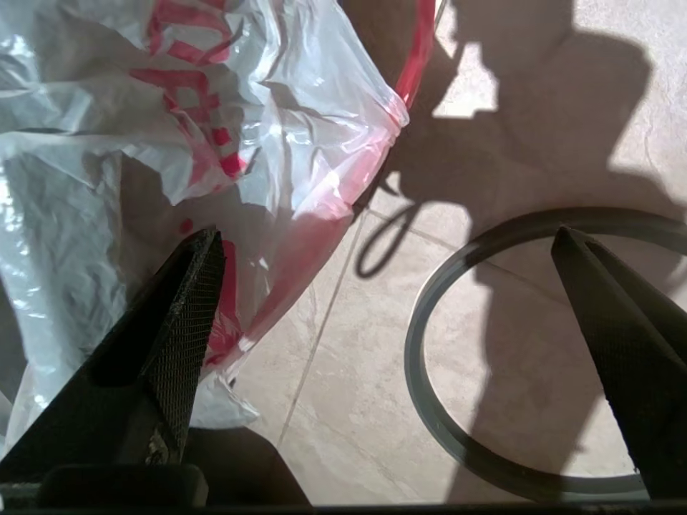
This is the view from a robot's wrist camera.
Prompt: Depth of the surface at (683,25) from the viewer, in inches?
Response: Maybe 9.7 in.

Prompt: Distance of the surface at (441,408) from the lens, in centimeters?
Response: It's roughly 40.1 cm from the lens.

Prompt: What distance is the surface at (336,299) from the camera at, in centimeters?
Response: Looks like 39.5 cm.

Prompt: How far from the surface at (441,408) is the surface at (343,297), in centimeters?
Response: About 13.1 cm apart.

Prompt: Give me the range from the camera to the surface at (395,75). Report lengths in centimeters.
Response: Approximately 30.7 cm.

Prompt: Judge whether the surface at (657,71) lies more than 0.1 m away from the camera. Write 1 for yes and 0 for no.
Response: 1

